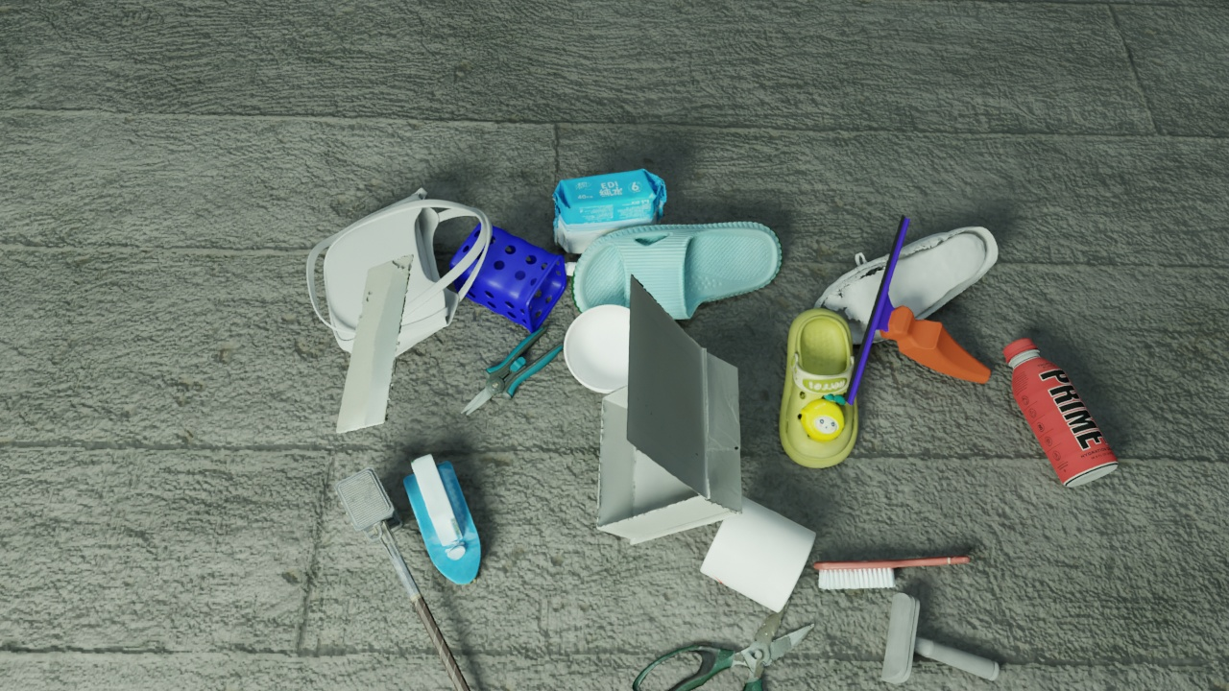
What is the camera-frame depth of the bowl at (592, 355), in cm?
104.3
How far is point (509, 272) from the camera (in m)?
1.038
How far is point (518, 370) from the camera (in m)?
1.045
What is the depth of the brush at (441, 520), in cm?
93.7
